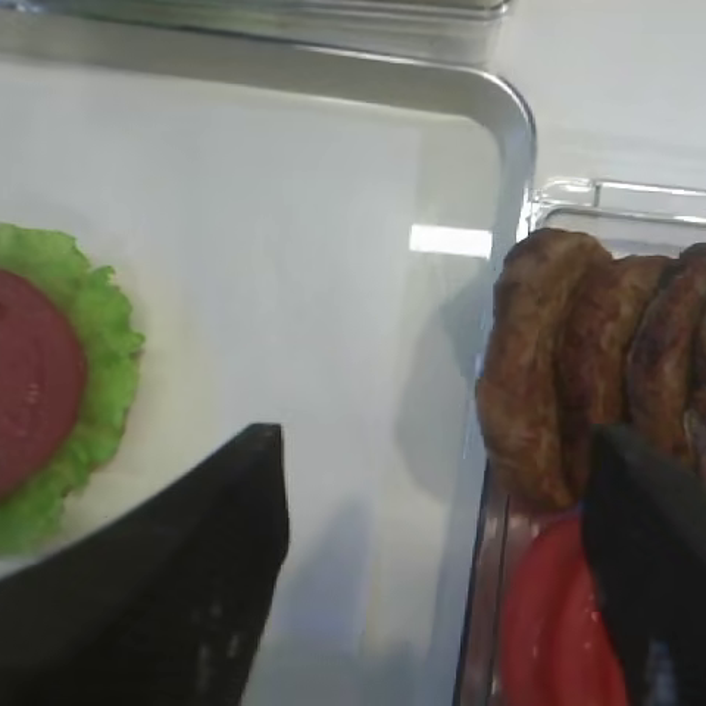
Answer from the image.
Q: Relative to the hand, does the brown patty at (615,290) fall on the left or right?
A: right
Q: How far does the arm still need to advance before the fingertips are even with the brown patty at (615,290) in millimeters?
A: 101
